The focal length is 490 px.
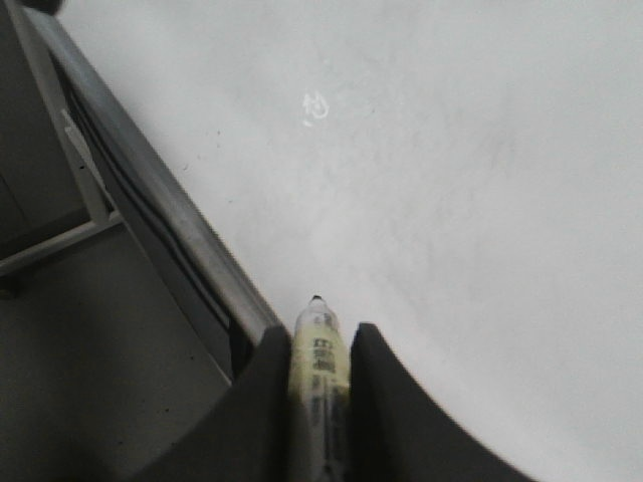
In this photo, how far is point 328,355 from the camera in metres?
0.106

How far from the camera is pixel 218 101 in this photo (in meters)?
0.294

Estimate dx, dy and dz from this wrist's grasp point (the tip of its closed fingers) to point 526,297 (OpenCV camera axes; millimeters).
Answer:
(83, -4, 87)

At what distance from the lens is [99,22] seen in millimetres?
351

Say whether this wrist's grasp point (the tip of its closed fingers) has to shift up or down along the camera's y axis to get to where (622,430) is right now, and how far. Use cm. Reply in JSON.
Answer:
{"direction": "down", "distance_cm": 4.3}

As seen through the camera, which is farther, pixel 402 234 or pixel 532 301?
pixel 402 234

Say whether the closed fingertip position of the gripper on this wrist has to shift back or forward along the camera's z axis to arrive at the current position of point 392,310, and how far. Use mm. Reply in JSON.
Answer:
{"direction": "forward", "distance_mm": 116}

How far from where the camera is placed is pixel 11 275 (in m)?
1.193

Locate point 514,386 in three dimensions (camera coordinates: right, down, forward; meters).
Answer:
(0.078, 0.064, 0.205)

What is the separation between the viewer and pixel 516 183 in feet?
0.687

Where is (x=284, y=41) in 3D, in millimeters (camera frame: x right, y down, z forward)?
(-22, -104, 273)

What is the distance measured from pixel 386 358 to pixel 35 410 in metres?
1.196

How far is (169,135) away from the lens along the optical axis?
1.025 ft

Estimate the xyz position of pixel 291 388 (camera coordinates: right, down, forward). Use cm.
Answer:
(-0.7, 3.1, 9.7)

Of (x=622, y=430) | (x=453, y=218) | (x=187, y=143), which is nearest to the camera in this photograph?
(x=622, y=430)

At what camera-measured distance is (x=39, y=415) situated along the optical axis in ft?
3.434

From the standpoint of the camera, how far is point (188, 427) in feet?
3.547

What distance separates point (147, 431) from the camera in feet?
3.488

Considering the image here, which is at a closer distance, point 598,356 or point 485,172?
point 598,356

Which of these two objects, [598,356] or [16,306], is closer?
[598,356]

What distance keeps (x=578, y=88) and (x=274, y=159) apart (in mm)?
150

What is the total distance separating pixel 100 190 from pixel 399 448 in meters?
1.209

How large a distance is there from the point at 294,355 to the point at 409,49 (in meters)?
0.180

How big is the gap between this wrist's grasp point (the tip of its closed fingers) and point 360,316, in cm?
12.5

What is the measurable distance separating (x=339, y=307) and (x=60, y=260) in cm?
119.8

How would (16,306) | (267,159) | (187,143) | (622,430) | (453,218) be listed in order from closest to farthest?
(622,430) → (453,218) → (267,159) → (187,143) → (16,306)

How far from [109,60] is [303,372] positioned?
0.319 m
